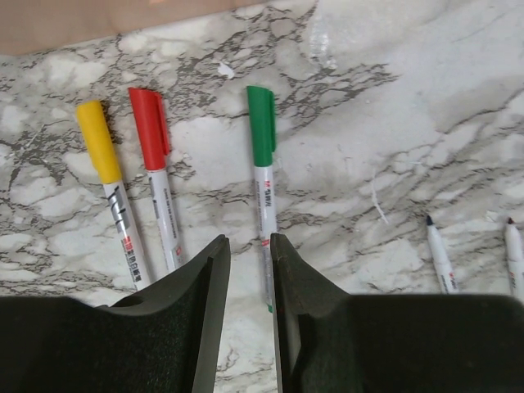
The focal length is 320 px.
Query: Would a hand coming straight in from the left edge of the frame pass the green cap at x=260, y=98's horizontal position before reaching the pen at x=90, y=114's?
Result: No
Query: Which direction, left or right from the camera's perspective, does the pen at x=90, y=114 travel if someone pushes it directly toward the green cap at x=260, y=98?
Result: Right
